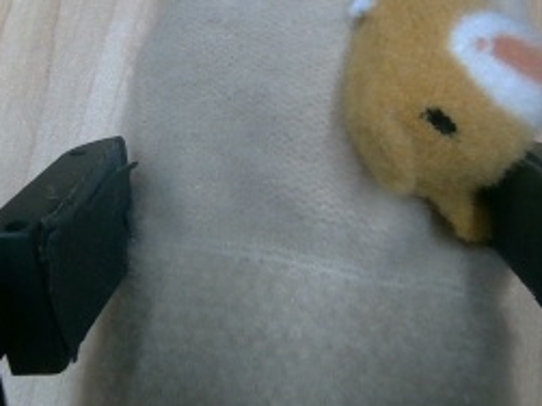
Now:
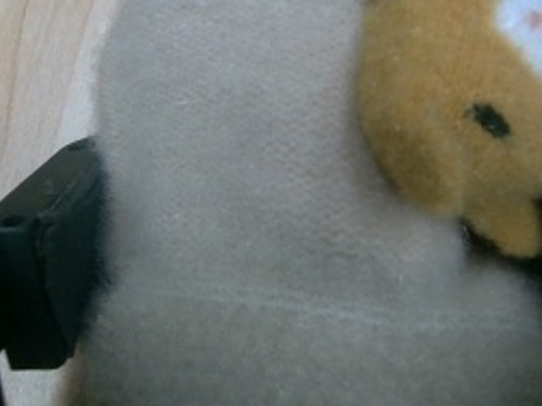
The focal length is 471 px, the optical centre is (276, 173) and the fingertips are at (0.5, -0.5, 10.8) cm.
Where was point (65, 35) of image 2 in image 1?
[98, 13]
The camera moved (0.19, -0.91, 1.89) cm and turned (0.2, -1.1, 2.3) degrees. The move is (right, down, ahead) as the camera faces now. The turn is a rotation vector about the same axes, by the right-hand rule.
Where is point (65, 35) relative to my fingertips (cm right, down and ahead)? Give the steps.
In image 1: (98, 13)
Lens distortion: small
With the camera's turn undone = (98, 13) rotated by (-0.2, 1.1, -2.3) degrees = (102, 23)
Disparity in x = 102 - 65 = 37 px
Pixels from centre = 102 - 276 = -174 px
Depth = (focal length × move right - pixels from centre × move ahead) / disparity = (471 × 0.19 - (-174) × 1.89) / 37 = (89.49 - (-328.86)) / 37 = 418.35 / 37 = 11.3 cm
Right of the camera = (x - centre x) × depth / focal length = (65 - 276) × 11.3 / 471 = -5.1 cm
Down from the camera = (y - centre y) × depth / focal length = (35 - 173) × 11.3 / 471 = -3.3 cm
Offset = (right, down, depth) - fingertips = (-5.1, -3.3, 11.3) - (0.5, -0.5, 10.8) = (-5.6, -2.8, 0.5) cm
Would the fingertips close on that exact spot? no
